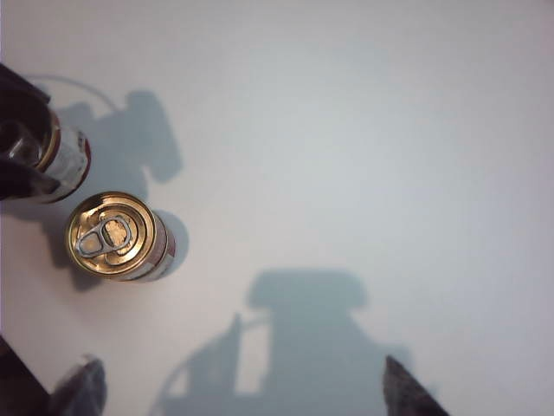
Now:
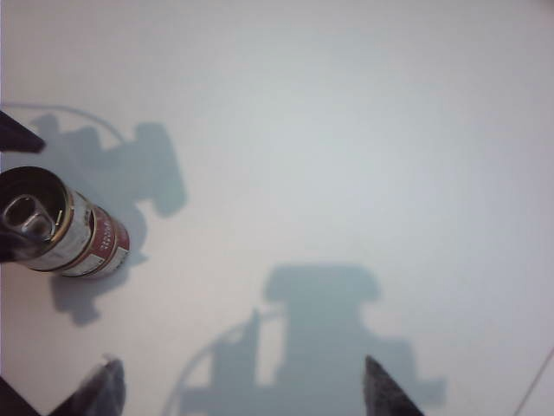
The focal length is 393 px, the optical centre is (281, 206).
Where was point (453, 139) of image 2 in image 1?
[526, 188]
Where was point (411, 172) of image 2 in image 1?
[482, 217]
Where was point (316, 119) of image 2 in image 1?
[387, 152]
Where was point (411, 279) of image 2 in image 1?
[475, 332]
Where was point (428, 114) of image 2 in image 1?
[502, 159]
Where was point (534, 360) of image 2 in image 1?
out of view
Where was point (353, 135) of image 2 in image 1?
[424, 173]
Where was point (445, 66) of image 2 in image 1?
[522, 110]
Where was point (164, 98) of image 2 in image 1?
[235, 116]
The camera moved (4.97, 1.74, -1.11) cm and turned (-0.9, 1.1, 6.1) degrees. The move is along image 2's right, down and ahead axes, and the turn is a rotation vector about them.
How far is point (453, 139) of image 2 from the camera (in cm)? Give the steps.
Same point in image 1: (526, 188)
Lens distortion: small
With the camera's turn undone = (526, 188) rotated by (0.9, -1.1, -6.1) degrees = (512, 157)
Parallax in x = 512 - 453 = 59 px
Pixels from centre = 512 - 281 = 231 px
Depth = (focal length * move right - pixels from centre * move ahead) / parallax = (393 * 4.97 - 231 * (-1.11)) / 59 = (1953.21 - (-256.41)) / 59 = 2209.62 / 59 = 37.5 cm
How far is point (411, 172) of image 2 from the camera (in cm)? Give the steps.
Same point in image 1: (482, 217)
Lens distortion: small
With the camera's turn undone = (482, 217) rotated by (0.9, -1.1, -6.1) degrees = (472, 190)
Parallax in x = 472 - 411 = 61 px
Pixels from centre = 472 - 281 = 191 px
Depth = (focal length * move right - pixels from centre * move ahead) / parallax = (393 * 4.97 - 191 * (-1.11)) / 61 = (1953.21 - (-212.01)) / 61 = 2165.22 / 61 = 35.5 cm
